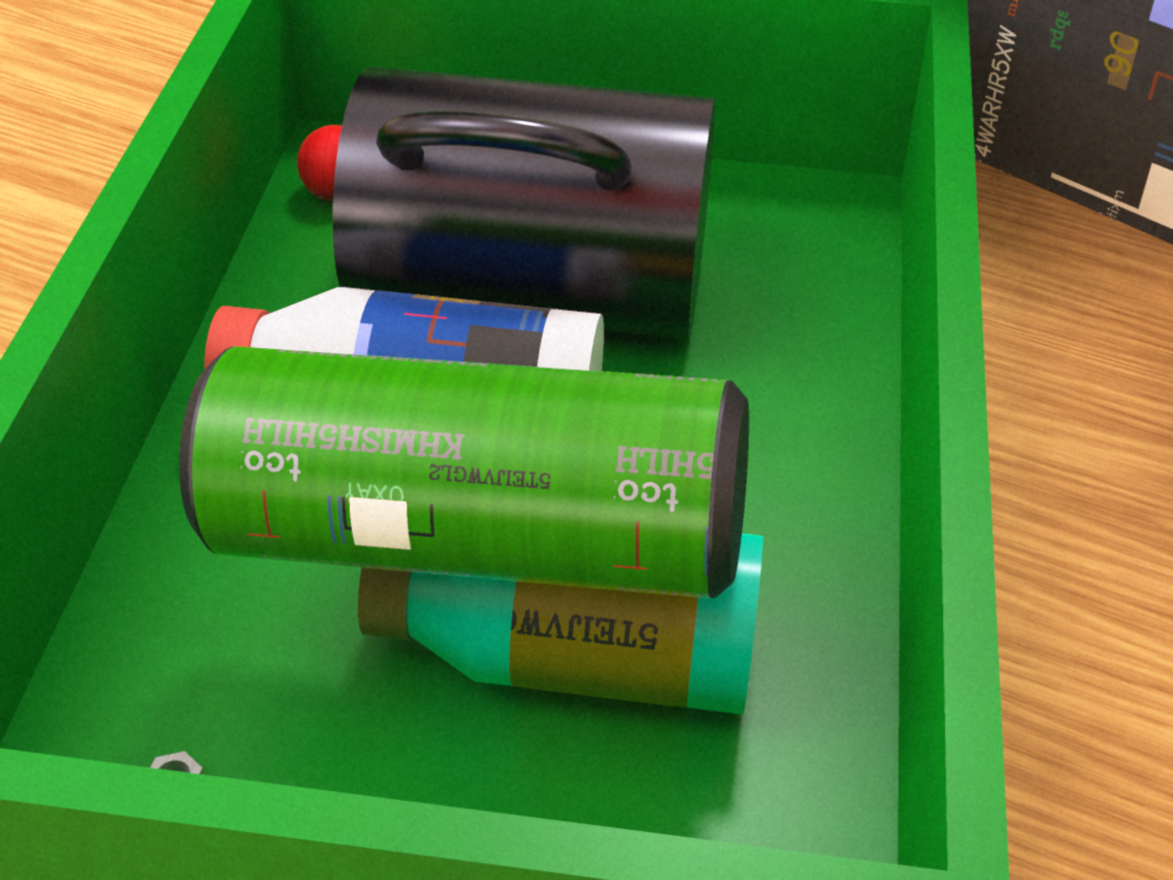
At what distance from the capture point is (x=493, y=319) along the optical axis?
1.670ft

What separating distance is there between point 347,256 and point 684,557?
0.646ft

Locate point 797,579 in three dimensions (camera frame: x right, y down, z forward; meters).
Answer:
(0.062, 0.041, 0.502)

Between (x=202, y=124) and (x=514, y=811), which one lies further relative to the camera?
(x=202, y=124)

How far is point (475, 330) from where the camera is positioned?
1.659 feet

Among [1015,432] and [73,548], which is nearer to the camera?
[73,548]

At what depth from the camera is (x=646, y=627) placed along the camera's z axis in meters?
0.436

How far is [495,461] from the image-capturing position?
1.309 feet

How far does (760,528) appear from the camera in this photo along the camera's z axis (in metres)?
0.517

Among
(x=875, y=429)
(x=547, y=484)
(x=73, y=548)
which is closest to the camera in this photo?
(x=547, y=484)

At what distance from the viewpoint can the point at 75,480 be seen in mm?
485

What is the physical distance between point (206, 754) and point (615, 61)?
310mm

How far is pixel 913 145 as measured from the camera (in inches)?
24.40

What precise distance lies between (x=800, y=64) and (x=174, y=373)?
0.251m

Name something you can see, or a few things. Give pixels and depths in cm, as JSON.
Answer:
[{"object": "mug", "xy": [521, 203], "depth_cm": 53.0}]

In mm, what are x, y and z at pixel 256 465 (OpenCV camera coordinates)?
(-78, 6, 408)

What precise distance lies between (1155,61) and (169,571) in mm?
374

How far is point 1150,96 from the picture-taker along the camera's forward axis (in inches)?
23.80
